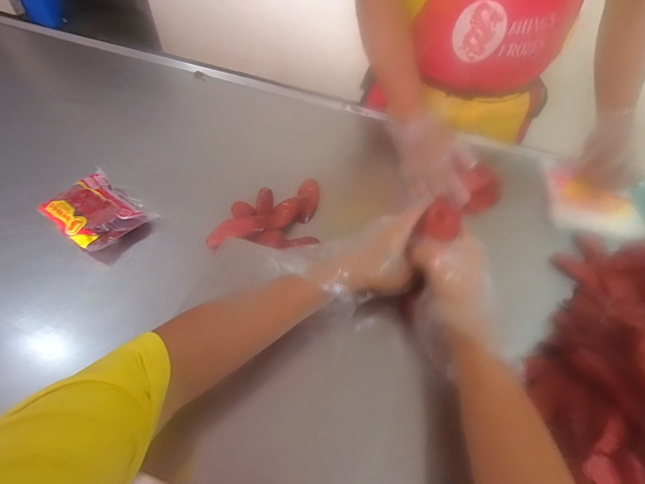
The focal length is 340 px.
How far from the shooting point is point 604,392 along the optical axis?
1.289 ft

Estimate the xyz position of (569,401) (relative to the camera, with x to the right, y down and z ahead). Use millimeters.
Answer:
(299, 193, 411)

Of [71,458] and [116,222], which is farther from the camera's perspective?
[116,222]

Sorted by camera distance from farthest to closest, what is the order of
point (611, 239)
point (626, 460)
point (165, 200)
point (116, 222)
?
point (165, 200), point (611, 239), point (116, 222), point (626, 460)

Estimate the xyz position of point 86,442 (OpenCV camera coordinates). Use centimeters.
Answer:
(-13.1, 11.2, 19.0)

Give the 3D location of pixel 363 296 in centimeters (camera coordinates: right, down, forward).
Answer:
(4.2, 5.7, 35.3)

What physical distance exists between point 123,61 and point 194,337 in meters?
1.141

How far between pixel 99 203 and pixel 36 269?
130mm

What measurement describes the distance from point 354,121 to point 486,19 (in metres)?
0.469

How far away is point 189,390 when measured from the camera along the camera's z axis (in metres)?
0.263

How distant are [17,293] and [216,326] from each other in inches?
16.09

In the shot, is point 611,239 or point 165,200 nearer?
point 611,239

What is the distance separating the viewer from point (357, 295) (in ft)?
1.140

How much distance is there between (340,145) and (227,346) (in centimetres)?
90.7

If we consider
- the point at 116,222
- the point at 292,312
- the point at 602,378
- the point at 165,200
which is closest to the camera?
the point at 292,312

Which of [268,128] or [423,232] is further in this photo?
[268,128]

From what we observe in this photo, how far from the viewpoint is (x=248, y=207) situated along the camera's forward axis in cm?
60.2

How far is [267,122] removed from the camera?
1.043 metres

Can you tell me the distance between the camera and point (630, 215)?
66.7 centimetres

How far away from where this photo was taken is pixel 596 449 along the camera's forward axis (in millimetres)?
355

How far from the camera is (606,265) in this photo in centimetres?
58.4

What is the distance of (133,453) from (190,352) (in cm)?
6.8

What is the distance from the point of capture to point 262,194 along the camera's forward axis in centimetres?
59.7
